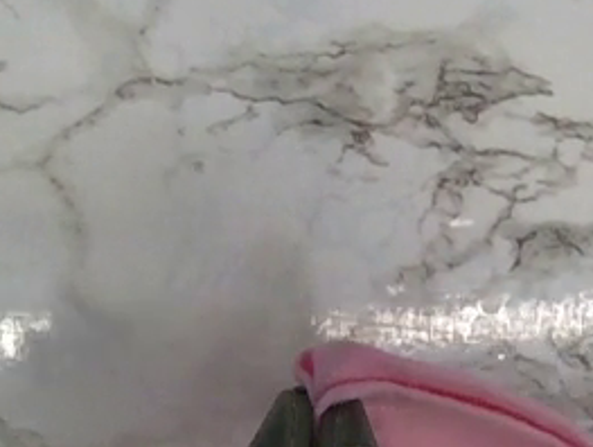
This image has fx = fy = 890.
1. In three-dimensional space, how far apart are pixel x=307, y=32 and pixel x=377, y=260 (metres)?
0.072 metres
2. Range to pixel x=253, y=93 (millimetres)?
About 267 millimetres.
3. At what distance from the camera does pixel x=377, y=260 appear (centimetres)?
Around 27.2 centimetres.
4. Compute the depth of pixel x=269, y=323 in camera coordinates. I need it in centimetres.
26.4 centimetres from the camera.
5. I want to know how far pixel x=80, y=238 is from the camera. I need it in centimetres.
I'd estimate 25.4 centimetres.
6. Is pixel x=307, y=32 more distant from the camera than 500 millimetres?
No.
